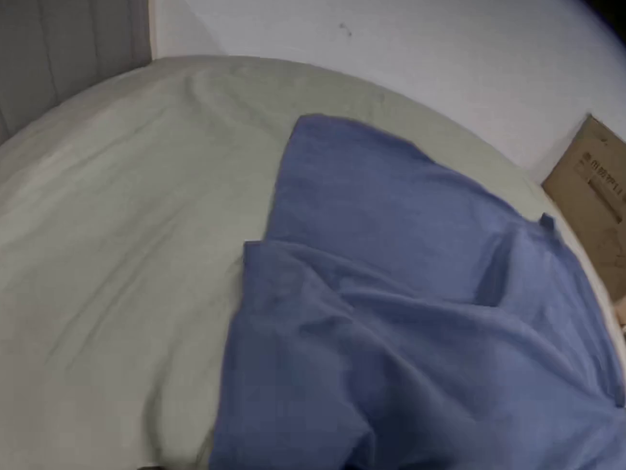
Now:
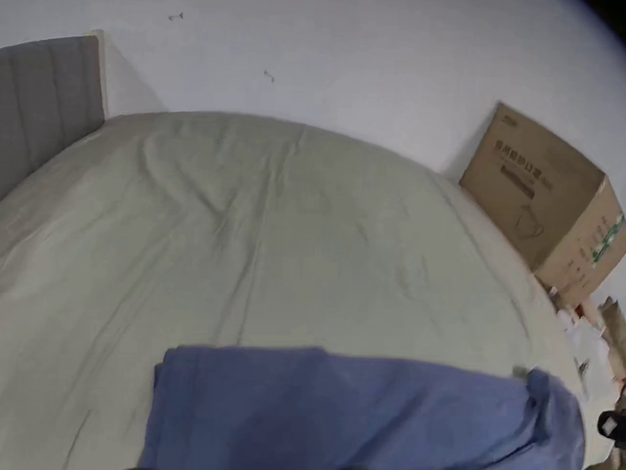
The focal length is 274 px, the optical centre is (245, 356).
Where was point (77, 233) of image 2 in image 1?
[82, 161]
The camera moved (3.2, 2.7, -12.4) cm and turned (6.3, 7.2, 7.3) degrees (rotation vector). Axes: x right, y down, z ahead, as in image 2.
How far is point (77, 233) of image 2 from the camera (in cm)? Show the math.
Match in image 1: (82, 161)
Lens distortion: too large to triangulate
Depth by eye ≈ 30.5 cm
